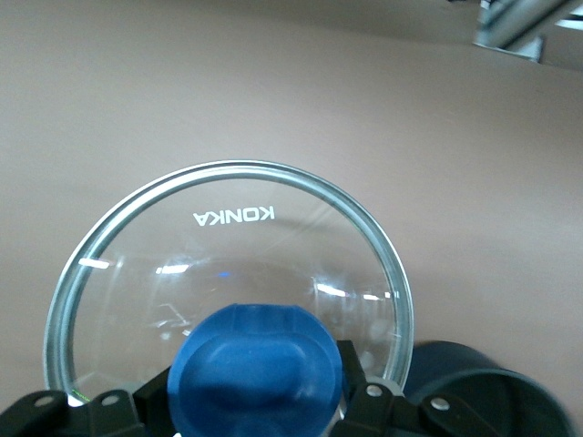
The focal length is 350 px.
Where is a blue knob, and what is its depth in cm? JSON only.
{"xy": [255, 379], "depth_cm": 11.4}
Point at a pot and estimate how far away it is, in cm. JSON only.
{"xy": [483, 387], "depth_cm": 35.2}
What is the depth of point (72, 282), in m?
0.167
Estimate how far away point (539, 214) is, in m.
0.371
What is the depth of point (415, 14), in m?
0.361
